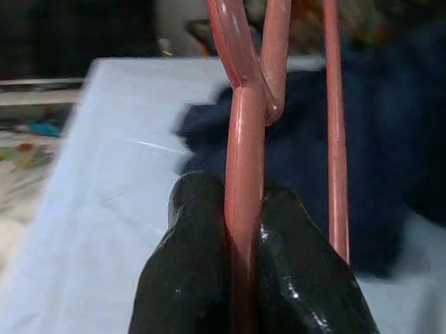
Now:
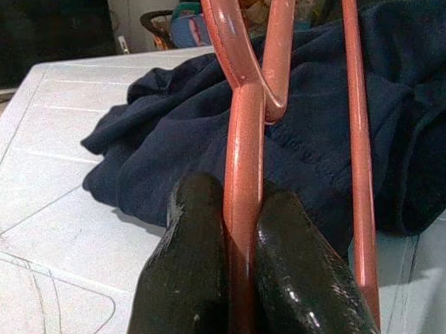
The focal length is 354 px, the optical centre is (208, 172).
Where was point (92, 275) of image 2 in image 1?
hidden
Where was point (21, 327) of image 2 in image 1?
hidden
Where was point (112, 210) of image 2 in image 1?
hidden
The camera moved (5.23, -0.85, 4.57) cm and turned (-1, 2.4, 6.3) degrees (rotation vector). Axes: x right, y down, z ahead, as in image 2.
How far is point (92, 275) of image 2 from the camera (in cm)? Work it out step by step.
Match in image 1: hidden, so can't triangulate
Depth ≈ 19.4 cm
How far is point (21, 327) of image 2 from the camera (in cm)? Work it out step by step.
Match in image 1: hidden, so can't triangulate
Depth ≈ 16.7 cm
